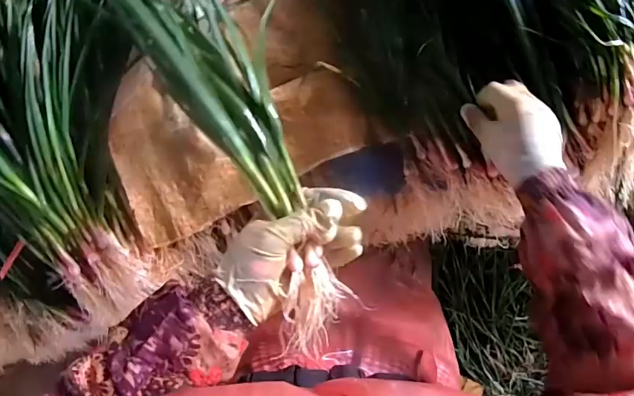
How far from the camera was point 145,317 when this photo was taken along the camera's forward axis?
13.45 inches

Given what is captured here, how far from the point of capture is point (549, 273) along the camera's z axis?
1.112ft

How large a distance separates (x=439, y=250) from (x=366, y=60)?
691 millimetres

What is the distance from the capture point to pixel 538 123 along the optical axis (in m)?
0.389

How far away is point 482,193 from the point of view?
1.717 feet

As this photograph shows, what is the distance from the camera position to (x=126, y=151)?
48.6 centimetres

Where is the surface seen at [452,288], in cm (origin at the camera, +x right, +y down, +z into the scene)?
(34.4, 22.7, 110.7)

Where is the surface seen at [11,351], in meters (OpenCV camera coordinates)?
(-0.657, 0.307, 0.771)

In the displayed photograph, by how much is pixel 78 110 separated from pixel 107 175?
82 mm

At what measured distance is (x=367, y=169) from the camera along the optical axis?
1.827 feet

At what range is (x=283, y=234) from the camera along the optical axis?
0.354 metres

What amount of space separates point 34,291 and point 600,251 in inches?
28.74

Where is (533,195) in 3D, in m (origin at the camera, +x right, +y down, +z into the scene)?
(0.191, -0.006, 0.372)

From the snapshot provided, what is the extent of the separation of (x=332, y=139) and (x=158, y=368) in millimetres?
305

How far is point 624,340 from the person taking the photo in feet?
0.901

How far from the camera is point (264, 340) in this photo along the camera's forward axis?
41.9cm
